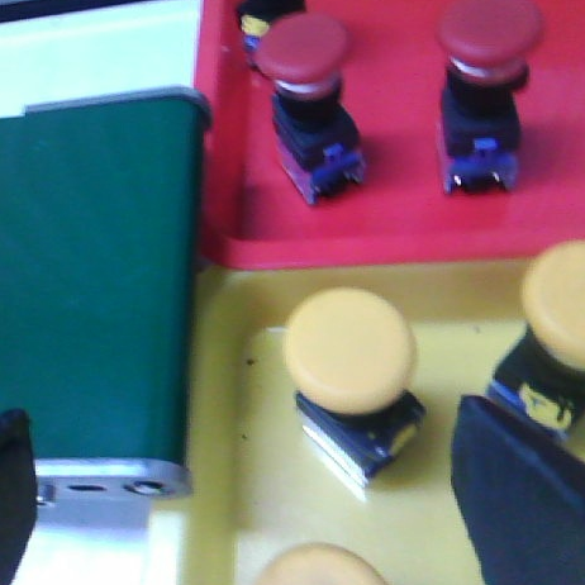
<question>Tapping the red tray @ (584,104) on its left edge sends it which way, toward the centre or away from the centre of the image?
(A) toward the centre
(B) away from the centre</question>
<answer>B</answer>
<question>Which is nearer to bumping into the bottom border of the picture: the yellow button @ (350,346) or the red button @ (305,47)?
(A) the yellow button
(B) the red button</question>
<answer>A</answer>
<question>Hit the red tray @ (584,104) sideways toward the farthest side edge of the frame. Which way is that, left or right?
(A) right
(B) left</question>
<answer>B</answer>
